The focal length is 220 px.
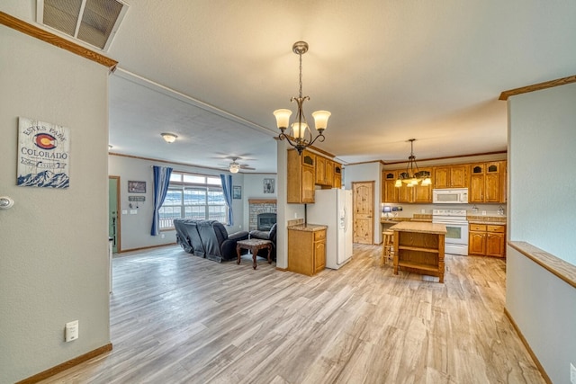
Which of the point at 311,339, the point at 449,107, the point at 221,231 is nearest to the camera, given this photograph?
the point at 311,339

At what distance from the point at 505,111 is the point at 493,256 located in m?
4.18

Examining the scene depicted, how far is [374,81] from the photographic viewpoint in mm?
2398

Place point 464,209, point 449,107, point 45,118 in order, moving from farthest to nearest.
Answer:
point 464,209, point 449,107, point 45,118

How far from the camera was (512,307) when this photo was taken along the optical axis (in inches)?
102

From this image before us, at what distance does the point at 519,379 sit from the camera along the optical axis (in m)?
1.78

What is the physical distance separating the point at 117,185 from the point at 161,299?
14.4 feet

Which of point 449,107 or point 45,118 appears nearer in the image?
point 45,118

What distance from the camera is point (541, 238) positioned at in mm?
2473

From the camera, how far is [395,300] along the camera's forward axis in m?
3.21

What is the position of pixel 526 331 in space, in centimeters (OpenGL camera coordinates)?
(236, -138, -220)

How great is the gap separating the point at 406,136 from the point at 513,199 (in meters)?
2.20

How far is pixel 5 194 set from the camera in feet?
5.16

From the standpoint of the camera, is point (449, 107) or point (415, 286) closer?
point (449, 107)

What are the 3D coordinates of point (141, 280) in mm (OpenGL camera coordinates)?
(-2650, -1598, -4023)

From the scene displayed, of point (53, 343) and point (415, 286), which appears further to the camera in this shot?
point (415, 286)

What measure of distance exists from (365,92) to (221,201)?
24.7 ft

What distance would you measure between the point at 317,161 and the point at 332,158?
59.8 inches

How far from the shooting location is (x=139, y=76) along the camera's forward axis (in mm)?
2322

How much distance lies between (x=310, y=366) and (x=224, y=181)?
772 centimetres

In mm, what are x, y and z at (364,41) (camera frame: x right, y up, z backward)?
(622, 1215, -1796)

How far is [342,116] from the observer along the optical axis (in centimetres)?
341

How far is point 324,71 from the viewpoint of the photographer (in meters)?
2.22
